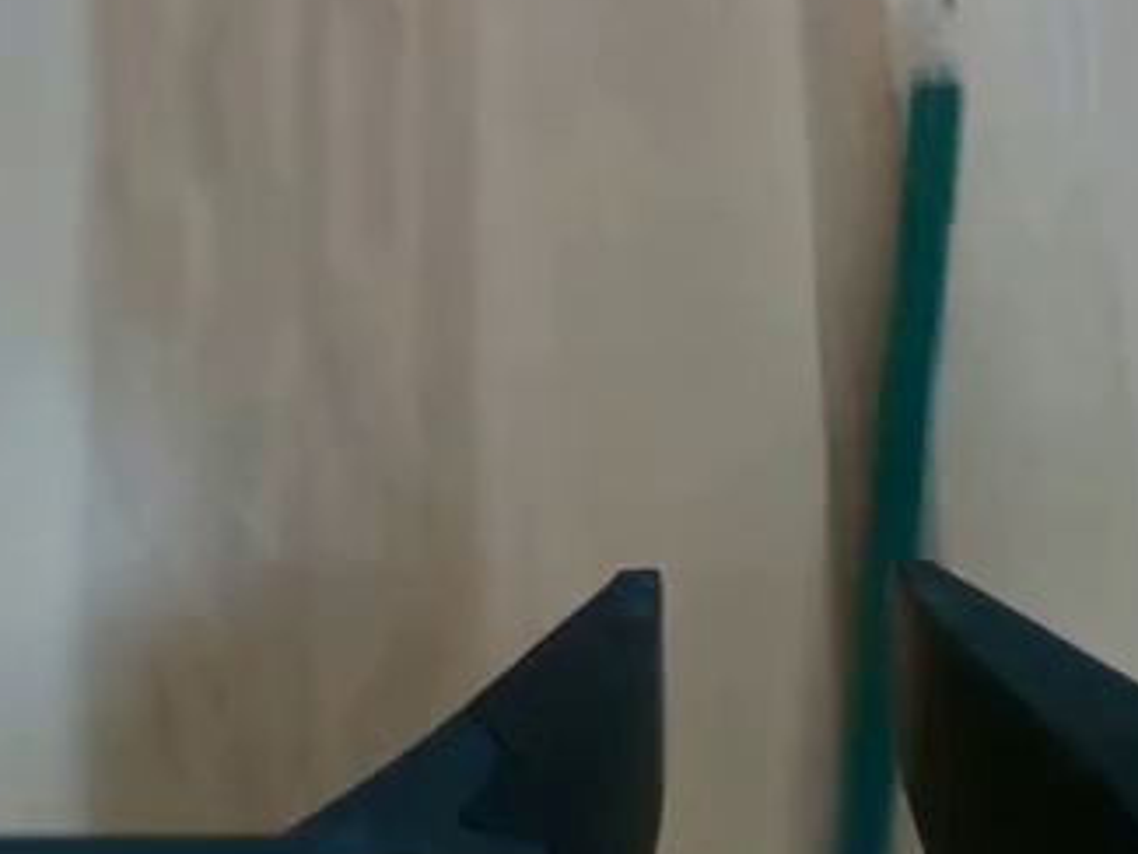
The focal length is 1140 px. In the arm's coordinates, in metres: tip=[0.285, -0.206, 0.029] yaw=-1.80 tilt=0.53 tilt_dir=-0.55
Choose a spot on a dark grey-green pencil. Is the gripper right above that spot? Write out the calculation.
Dark grey-green pencil: pixel (908, 341)
Spot straight below the gripper: (691, 610)
Gap right in the image ≈ 0.030 m
Gap up in the image ≈ 0.036 m
Image right, in the arm's axes = (cos(yaw), sin(yaw)) = (cos(-1.80), sin(-1.80)) = (-0.227, -0.974)
Image up, in the arm's axes = (-sin(yaw), cos(yaw)) = (0.974, -0.227)
Move = gap right · image right + gap up · image up = 0.030 · (-0.227, -0.974) + 0.036 · (0.974, -0.227) = (0.028, -0.037) m
Target = tip + move = (0.285, -0.206) + (0.028, -0.037) = (0.313, -0.243) m
Distance to move = √(0.028² + (-0.037)²) = 0.046 m
Lined up (within 0.02 m)? 0.046 ≥ 0.02, so no
